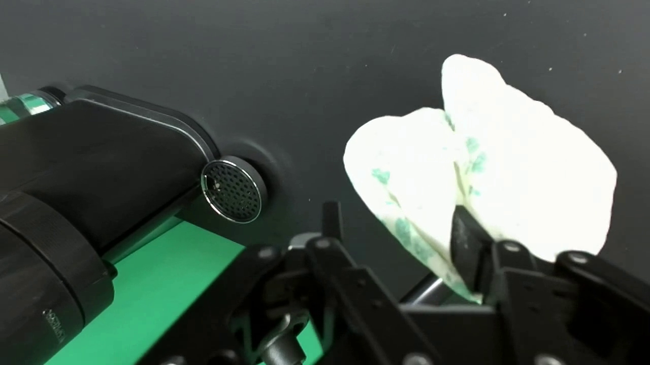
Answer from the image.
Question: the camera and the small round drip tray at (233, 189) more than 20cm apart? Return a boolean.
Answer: true

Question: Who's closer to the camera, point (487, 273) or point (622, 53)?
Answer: point (487, 273)

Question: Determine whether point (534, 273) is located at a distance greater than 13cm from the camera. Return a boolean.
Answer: false

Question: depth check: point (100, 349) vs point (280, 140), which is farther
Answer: point (100, 349)

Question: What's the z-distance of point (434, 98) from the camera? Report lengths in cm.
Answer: approximately 34.3cm

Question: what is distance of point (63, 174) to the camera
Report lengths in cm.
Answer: approximately 37.9cm

